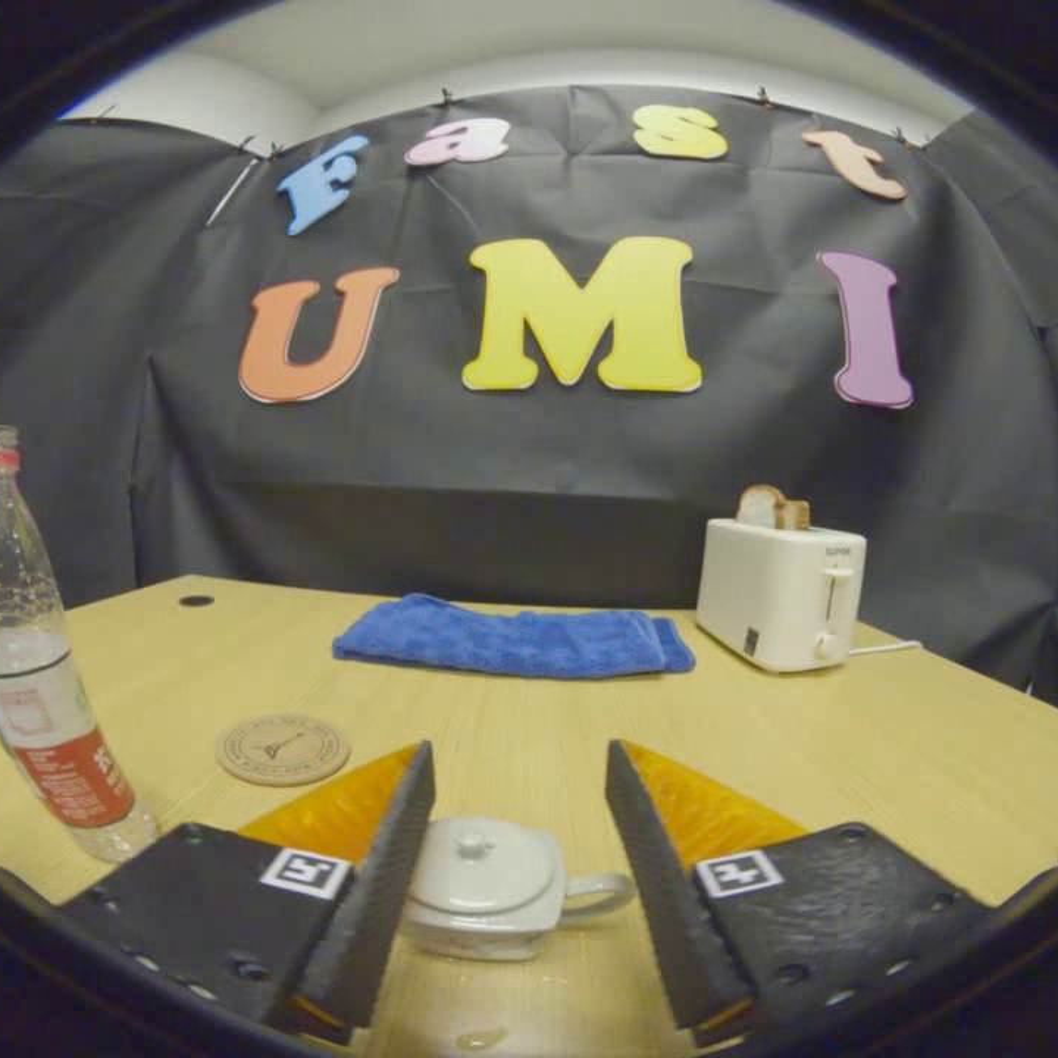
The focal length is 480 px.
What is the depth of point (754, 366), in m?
0.604
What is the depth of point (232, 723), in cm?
30.8
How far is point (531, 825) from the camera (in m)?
0.229
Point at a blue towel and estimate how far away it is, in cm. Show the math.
Position in the image: (419, 629)
Endpoints: (353, 625), (691, 652)
Span in pixels = √((691 − 353)² + (652 − 625)²) = 339 px
Actual span ≈ 37.8 cm
Distance = focal length × actual span ÷ span in pixels = 480 × 37.8 ÷ 339 = 53.5 cm
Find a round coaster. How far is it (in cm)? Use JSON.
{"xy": [281, 751], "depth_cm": 27.5}
